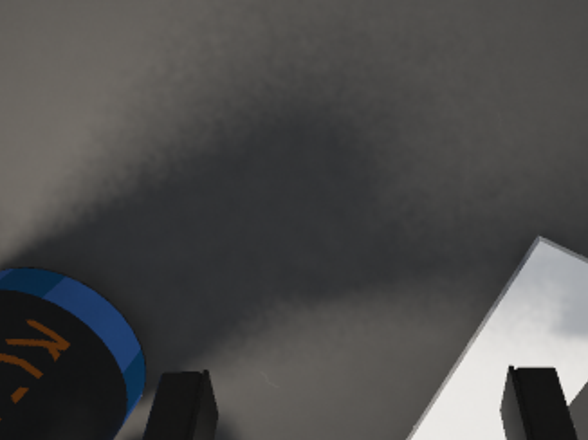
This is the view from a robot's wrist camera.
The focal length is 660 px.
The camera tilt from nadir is 25 deg.
